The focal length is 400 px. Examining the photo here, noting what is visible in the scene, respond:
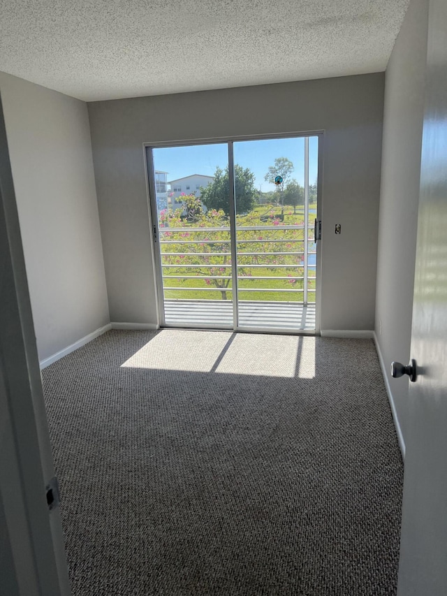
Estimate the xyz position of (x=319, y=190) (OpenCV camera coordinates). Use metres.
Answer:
(0.99, -1.10, 4.15)

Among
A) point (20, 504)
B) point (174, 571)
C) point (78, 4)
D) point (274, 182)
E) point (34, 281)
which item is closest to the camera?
point (20, 504)

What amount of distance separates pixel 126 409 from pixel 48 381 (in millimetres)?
970

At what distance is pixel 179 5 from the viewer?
7.59ft

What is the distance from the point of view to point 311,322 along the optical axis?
15.9 ft

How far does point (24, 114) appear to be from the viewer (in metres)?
3.54

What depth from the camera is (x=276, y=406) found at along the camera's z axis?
2.94 m

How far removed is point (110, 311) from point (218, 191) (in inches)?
77.0

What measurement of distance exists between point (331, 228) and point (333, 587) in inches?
129

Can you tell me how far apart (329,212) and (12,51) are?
3012 mm

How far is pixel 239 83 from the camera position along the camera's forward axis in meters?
3.94

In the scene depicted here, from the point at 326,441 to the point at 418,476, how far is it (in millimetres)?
1566

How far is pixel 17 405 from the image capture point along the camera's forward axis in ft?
1.98

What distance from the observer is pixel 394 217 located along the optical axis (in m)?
2.90

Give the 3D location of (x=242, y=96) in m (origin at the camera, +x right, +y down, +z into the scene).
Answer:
(0.19, -2.04, 4.10)

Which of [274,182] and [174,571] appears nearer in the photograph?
[174,571]

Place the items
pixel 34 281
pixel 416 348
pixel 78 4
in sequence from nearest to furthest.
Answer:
pixel 416 348 → pixel 78 4 → pixel 34 281

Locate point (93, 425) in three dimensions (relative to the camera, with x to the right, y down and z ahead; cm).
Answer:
(-90, 88, 279)

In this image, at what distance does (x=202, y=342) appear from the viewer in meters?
4.39

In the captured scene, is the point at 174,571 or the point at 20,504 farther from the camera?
the point at 174,571

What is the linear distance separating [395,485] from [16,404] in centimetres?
205

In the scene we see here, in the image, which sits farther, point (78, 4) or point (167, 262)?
point (167, 262)

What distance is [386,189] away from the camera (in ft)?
11.4
